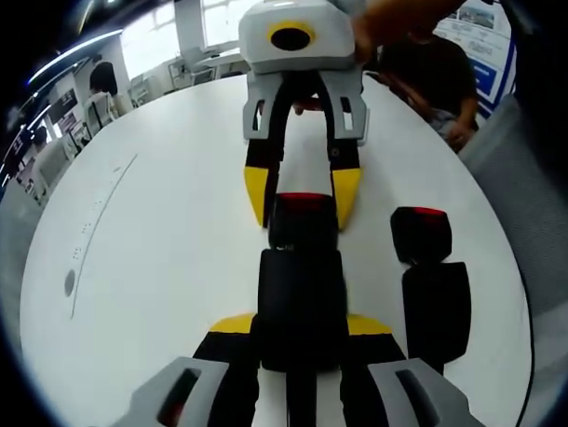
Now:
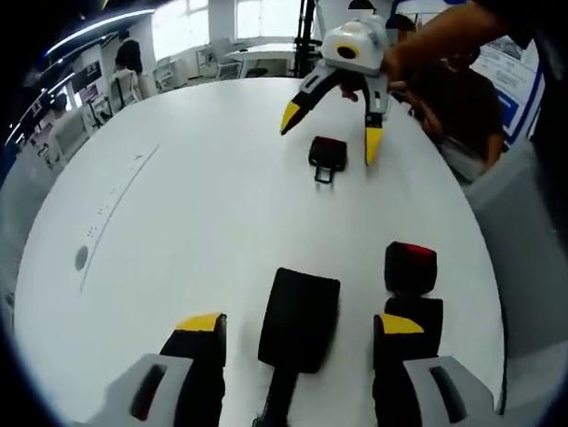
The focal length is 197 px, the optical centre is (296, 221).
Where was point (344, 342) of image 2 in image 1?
hidden
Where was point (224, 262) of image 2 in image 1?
[210, 259]
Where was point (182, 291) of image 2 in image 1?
[169, 298]
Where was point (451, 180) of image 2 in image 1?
[442, 144]
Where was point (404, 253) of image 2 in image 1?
[412, 216]
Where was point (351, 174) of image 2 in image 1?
hidden
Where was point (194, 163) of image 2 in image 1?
[171, 164]
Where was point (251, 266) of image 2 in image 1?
[240, 258]
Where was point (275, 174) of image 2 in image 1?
hidden
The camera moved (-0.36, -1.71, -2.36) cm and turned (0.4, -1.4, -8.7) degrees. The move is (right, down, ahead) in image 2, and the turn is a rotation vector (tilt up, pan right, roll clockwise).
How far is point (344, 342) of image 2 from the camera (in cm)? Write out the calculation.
In image 1: hidden, so can't triangulate
Depth by eye ≈ 13.9 cm
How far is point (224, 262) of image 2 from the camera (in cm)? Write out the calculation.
In image 1: (210, 259)
Lens distortion: too large to triangulate
Depth by eye ≈ 17.5 cm
